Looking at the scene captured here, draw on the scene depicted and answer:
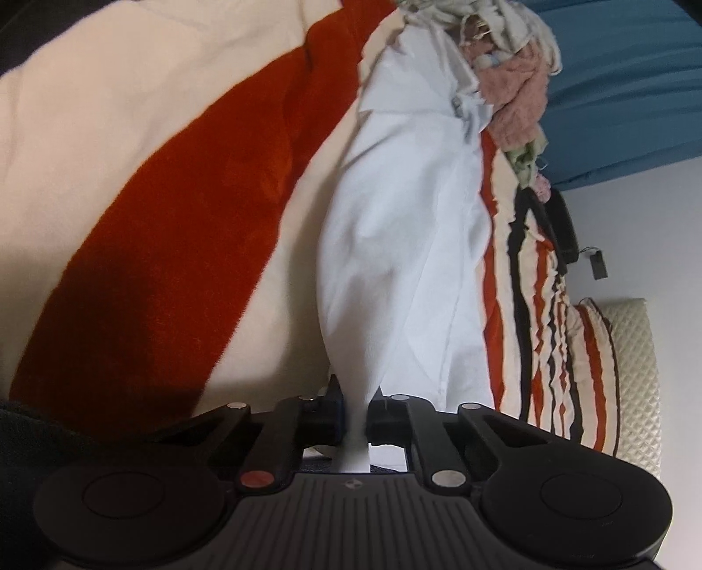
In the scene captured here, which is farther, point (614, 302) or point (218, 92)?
point (614, 302)

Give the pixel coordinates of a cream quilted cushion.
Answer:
[635,373]

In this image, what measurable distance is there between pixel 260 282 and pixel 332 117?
15.0 cm

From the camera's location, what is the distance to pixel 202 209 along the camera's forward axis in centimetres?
14.2

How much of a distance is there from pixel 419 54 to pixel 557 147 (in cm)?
183.8

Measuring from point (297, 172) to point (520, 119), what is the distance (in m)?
1.283

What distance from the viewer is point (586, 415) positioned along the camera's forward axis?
1.061 metres

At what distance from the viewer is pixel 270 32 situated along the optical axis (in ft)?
0.610

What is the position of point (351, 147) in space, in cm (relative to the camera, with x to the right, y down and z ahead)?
(-0.2, -12.1, 23.0)

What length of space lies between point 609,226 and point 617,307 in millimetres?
597

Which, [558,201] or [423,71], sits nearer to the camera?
[423,71]

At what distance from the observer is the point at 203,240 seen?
14.2 cm

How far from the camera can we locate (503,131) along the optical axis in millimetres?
1096

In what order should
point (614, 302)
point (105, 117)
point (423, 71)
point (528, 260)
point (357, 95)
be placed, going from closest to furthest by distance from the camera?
1. point (105, 117)
2. point (357, 95)
3. point (423, 71)
4. point (528, 260)
5. point (614, 302)

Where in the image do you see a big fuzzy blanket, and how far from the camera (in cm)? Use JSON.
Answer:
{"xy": [145, 228], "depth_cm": 12.0}

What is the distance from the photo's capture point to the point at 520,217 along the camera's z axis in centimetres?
71.2

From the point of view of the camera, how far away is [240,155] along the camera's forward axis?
15.8cm

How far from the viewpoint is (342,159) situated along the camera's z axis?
0.733 ft

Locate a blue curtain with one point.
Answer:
(622, 79)

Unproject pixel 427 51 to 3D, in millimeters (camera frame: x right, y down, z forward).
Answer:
(111, -392, 380)
